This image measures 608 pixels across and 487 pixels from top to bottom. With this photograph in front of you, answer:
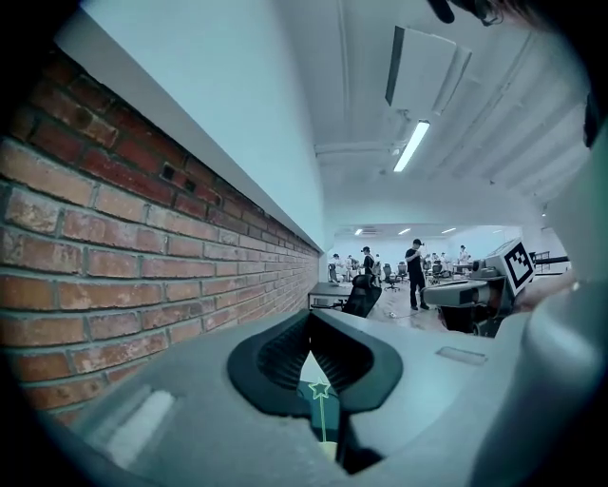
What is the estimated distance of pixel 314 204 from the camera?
175.7 cm

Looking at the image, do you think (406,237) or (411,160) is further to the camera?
(406,237)

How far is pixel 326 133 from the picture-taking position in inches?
76.32

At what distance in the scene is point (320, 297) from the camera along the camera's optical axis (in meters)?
1.934

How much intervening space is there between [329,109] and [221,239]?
2.145m

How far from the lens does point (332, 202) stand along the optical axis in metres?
3.262

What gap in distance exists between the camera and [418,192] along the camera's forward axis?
2.894m

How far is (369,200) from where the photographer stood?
10.214 feet

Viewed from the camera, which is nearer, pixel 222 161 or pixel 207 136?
pixel 207 136

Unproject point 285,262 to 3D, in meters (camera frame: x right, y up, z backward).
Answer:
(-0.157, -0.169, -1.108)

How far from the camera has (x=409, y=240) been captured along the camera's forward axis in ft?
15.246

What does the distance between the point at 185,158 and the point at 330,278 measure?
348.9 centimetres

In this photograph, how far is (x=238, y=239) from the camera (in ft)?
1.842

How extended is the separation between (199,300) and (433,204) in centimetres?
439.4

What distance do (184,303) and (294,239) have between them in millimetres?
1111

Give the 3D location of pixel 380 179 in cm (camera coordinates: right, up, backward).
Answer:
(178.7, 148.4, -304.4)

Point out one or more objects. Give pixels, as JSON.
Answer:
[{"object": "cup", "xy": [327, 449]}, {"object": "star stick", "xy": [321, 395]}]

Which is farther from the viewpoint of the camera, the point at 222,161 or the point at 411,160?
the point at 411,160
